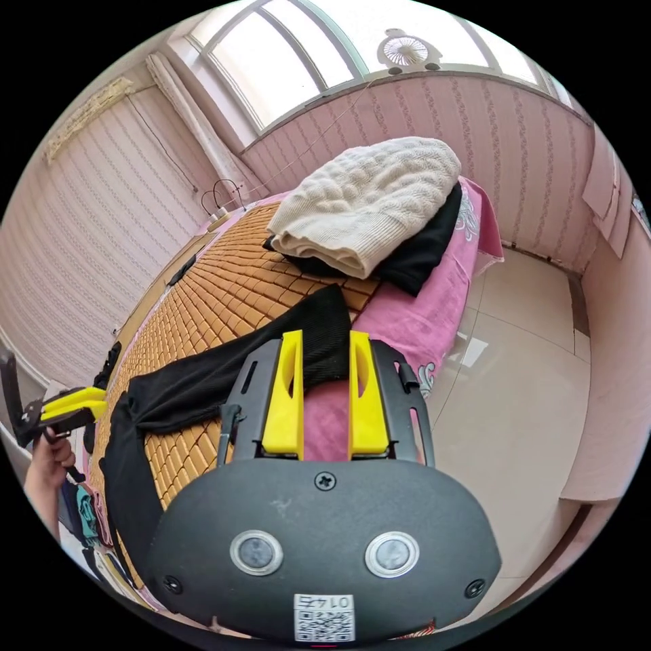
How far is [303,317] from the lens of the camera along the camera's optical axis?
207 millimetres

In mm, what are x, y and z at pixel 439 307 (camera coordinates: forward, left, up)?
(179, -122, 26)

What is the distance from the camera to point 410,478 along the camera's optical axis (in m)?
0.04

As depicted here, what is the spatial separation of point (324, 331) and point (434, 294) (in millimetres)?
123

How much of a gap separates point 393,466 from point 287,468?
0.03 metres

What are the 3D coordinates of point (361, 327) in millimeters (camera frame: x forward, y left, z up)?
(186, -38, 5)

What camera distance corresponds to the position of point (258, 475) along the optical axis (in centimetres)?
4.4

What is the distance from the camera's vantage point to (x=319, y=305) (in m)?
0.21

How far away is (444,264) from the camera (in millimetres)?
193

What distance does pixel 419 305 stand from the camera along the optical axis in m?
0.18

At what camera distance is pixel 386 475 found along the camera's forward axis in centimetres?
4.3

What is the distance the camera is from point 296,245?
0.23 metres

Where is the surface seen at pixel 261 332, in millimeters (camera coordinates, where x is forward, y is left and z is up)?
(222, 75, -1)

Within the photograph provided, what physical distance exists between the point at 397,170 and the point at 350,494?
323 mm

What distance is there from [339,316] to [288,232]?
0.13 m

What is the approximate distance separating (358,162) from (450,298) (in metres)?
0.24

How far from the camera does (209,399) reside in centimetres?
20.5

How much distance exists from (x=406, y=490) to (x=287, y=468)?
0.03 meters
